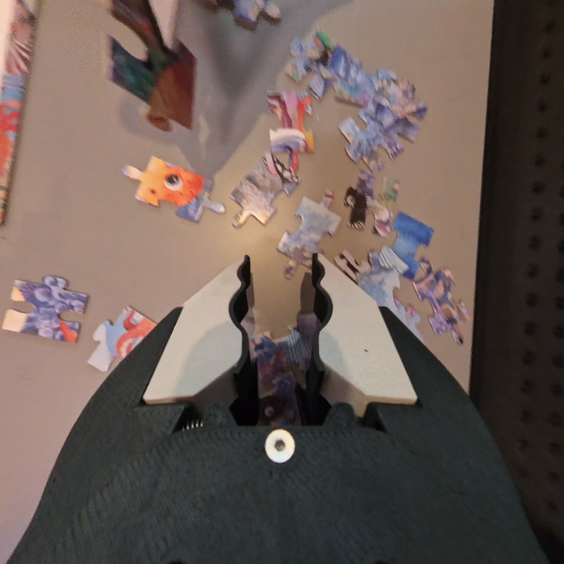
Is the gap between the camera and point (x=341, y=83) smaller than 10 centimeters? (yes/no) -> No
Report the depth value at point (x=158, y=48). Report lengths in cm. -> About 10.1 centimeters.
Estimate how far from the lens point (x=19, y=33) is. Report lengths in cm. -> 16.6 centimeters.
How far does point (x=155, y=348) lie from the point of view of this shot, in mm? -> Somewhere near 76 millimeters.
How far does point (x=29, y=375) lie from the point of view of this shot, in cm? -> Close to 16.2 centimeters.
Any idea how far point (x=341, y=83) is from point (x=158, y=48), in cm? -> Estimated: 14.6 centimeters.
